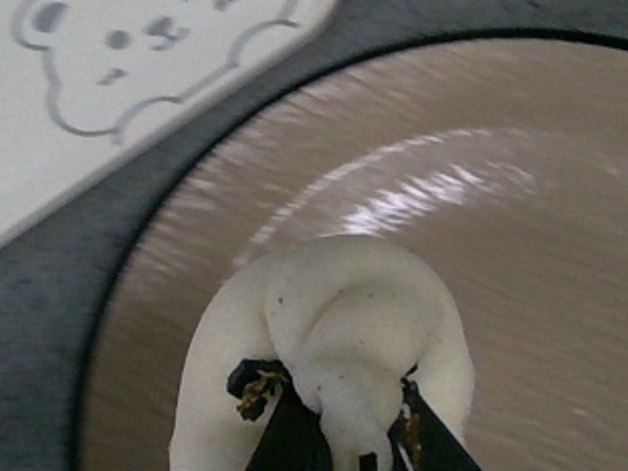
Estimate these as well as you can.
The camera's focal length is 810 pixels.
The camera depth at the bun near x=330, y=314 is 94 mm.
From the viewpoint of this photo, pixel x=511, y=249 is 238 mm away.
As for pixel x=384, y=348 and pixel x=592, y=73, the farther away is pixel x=592, y=73.
The distance from the camera to pixel x=126, y=360 exceeds that to pixel x=239, y=397 by 118 mm.
